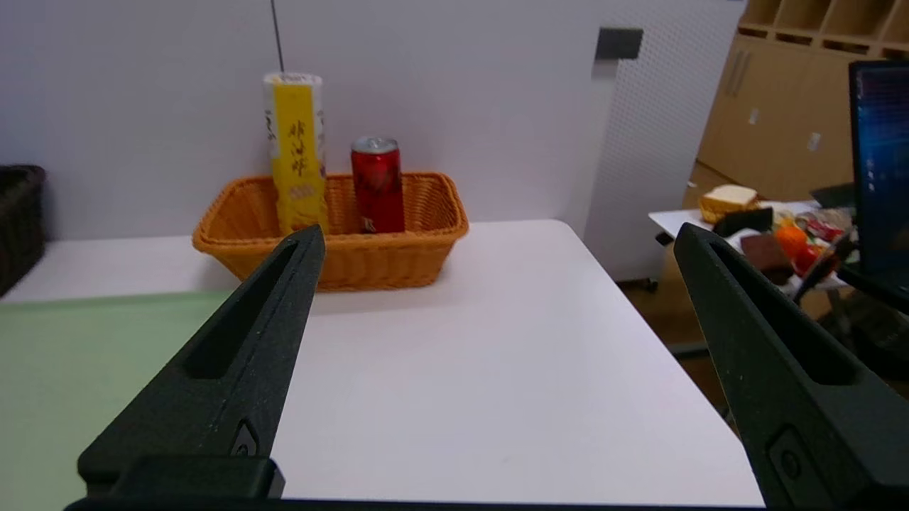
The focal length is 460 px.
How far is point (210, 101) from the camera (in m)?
0.563
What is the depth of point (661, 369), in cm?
45.5
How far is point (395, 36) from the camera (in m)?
0.560
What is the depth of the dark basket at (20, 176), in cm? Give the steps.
True size ≈ 13.4 cm
Edges: (22, 165), (22, 277)
Size in pixels = 277 − 165 = 112 px
Distance from the camera = focal length × true size ÷ size in pixels = 460 × 13.4 ÷ 112 = 55.0 cm
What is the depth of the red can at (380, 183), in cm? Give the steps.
True size ≈ 5.2 cm
Edges: (355, 186), (401, 182)
Size in pixels = √((401 − 355)² + (186 − 182)²) = 46 px
Distance from the camera = focal length × true size ÷ size in pixels = 460 × 5.2 ÷ 46 = 52.0 cm
